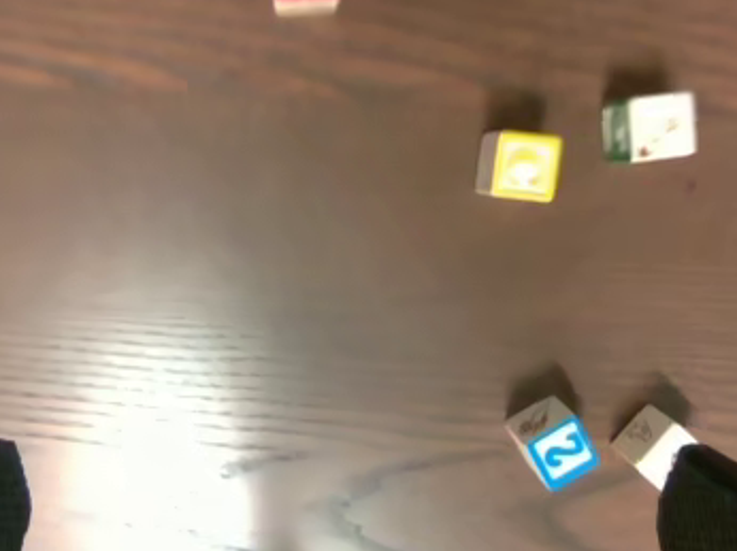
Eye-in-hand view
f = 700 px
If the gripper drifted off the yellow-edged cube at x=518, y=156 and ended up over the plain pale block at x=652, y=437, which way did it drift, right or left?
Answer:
right
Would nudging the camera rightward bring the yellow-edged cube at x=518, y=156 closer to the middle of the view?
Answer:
yes
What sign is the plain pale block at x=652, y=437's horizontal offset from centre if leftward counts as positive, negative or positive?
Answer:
negative
